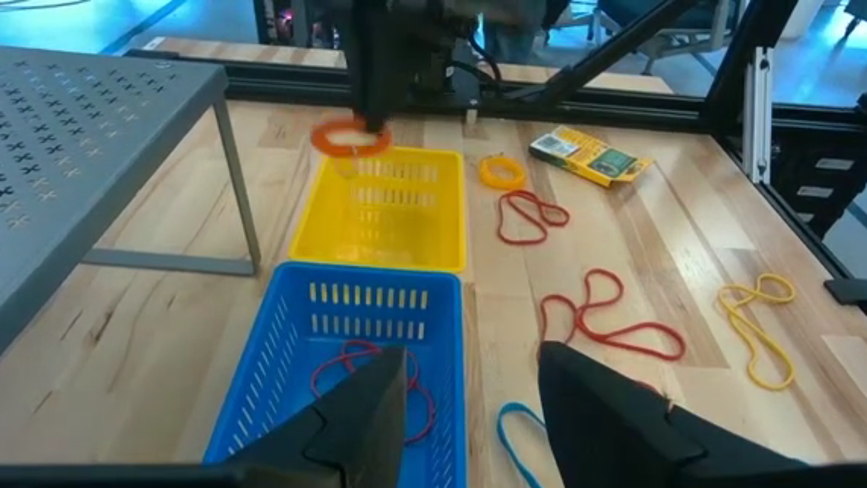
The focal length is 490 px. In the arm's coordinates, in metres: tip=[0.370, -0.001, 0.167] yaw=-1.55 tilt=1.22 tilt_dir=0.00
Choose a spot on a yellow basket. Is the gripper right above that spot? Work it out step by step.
Yellow basket: pixel (378, 213)
Where the gripper would land: below the image
Error right in the image ~ -0.053 m
Error up in the image ~ 0.303 m
Image right, in the arm's axes = (cos(yaw), sin(yaw)) = (cos(-1.55), sin(-1.55)) = (0.021, -1.000)
Image up, in the arm's axes = (-sin(yaw), cos(yaw)) = (1.000, 0.021)
Move = error right * image right + error up * image up = -0.053 * (0.021, -1.000) + 0.303 * (1.000, 0.021) = (0.302, 0.059) m
Goal = tip + move = (0.370, -0.001) + (0.302, 0.059) = (0.672, 0.058) m
Distance to move = sqrt(0.302**2 + 0.059**2) = 0.308 m
Lined up (within 0.02 m)? 0.308 >= 0.02, so no
